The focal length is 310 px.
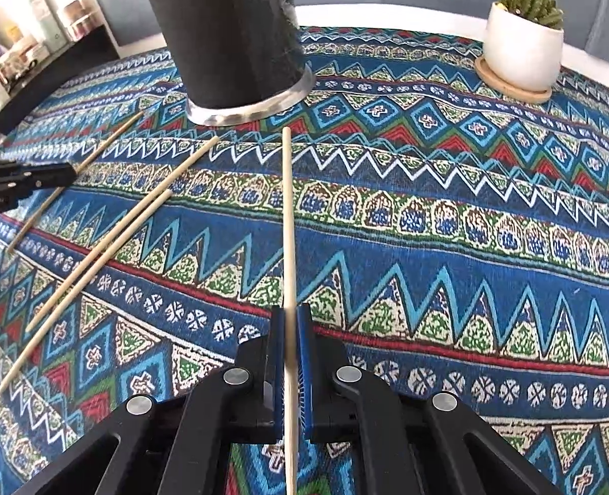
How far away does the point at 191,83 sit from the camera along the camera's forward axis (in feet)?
0.678

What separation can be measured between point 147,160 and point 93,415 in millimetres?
183

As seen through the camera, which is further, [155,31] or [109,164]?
[155,31]

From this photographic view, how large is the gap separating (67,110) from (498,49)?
1.796 feet

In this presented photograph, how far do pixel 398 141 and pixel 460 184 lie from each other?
0.164 feet

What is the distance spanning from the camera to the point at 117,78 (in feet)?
1.160

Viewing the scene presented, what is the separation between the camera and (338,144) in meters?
0.187

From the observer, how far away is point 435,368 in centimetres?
11.2

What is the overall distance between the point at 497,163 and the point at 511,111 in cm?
7.5

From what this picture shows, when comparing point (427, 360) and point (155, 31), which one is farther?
point (155, 31)

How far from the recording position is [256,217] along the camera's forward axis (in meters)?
0.166

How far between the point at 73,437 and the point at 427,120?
29.0 centimetres

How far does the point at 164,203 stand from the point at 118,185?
0.189ft

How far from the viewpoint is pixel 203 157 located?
20.0 centimetres

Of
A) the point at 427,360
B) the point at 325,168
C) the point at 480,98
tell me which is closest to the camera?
the point at 427,360

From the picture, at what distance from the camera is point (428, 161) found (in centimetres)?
17.1

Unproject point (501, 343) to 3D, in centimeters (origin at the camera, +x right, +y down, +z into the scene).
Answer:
(8.6, 4.2, 11.2)

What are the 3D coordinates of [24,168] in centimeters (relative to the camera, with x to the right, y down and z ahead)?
(-24.3, -6.8, 18.3)

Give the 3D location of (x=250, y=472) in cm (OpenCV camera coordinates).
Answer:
(-2.0, 8.9, 9.8)

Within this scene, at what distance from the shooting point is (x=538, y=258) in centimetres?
12.9

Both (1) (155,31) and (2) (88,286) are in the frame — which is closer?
(2) (88,286)

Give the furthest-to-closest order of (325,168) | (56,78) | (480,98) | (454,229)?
1. (56,78)
2. (480,98)
3. (325,168)
4. (454,229)

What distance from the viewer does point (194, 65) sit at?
187mm
